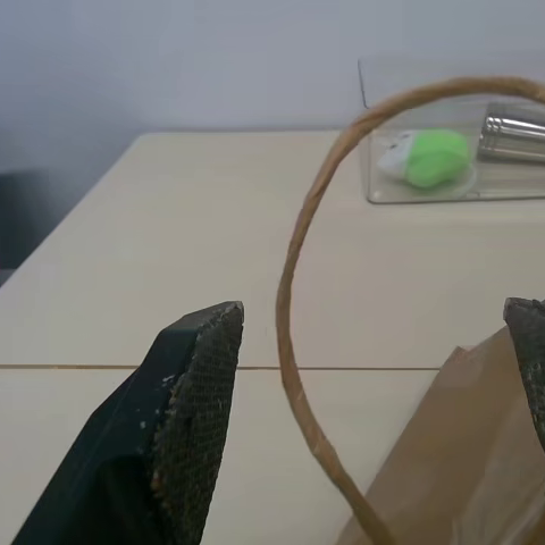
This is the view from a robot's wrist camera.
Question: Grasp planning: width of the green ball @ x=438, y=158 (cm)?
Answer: 6.0 centimeters wide.

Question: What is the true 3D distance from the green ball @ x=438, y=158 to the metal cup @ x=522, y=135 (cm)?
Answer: The distance is about 10.5 centimeters.

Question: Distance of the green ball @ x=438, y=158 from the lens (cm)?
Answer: Depth: 42.7 centimeters.

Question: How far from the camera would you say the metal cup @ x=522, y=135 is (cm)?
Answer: Looks like 45.9 centimeters.

